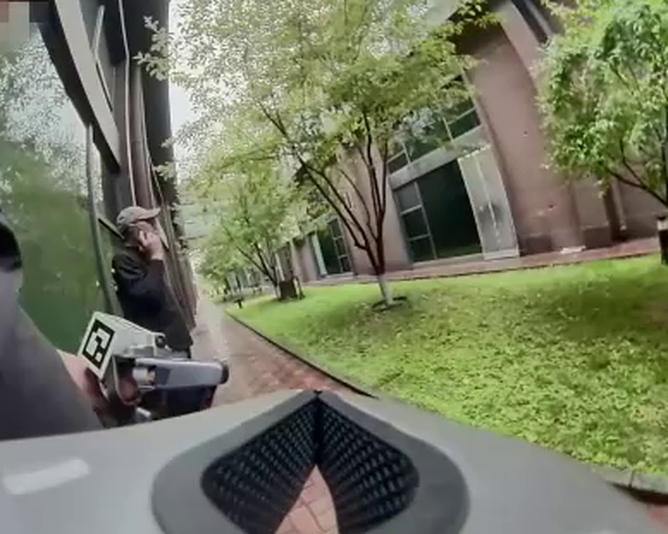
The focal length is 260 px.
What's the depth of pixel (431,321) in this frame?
About 2.986 meters
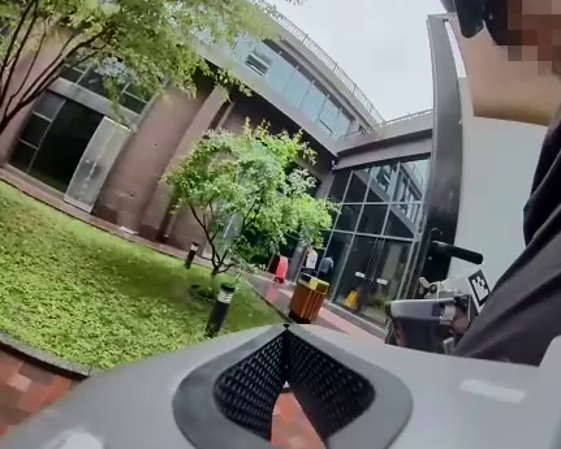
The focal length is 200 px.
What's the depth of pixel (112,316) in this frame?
About 1.209 meters
